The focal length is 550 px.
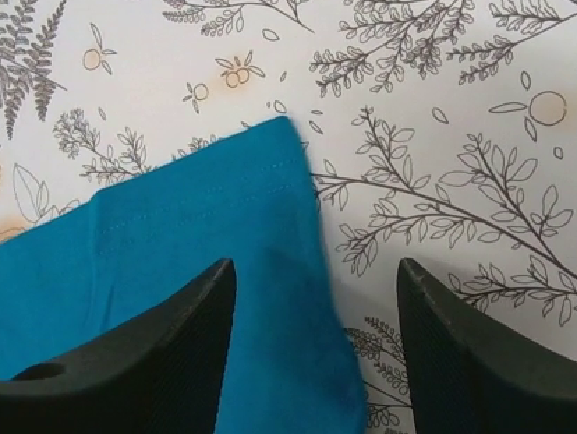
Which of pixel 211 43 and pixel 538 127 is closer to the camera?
pixel 538 127

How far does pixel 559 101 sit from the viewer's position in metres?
0.14

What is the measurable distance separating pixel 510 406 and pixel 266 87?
0.13 m

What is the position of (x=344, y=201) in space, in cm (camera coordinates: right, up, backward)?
(1.7, 0.5, -16.1)

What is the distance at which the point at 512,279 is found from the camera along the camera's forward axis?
140mm

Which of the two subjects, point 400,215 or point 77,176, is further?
point 77,176

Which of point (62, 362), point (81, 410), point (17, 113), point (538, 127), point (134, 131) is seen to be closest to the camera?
point (81, 410)

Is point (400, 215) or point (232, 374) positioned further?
point (232, 374)

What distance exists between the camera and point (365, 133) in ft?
0.52

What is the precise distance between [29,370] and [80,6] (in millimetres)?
169

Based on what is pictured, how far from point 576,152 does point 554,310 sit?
0.04m

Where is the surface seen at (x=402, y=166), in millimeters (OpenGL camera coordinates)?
(32, 14, -153)

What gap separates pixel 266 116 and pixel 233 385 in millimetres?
85

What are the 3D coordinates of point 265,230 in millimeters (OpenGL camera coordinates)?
(-7, -4, -171)

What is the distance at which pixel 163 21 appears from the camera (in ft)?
0.63

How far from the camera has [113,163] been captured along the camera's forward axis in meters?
0.20

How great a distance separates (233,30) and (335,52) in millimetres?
38

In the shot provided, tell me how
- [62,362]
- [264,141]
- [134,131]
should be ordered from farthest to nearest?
[134,131]
[264,141]
[62,362]

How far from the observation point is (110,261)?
0.646ft

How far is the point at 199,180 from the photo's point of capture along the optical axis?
0.18 meters

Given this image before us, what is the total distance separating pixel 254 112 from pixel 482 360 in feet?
0.38

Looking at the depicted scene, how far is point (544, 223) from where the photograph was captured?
13.6 centimetres

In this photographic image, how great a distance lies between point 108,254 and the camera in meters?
0.20
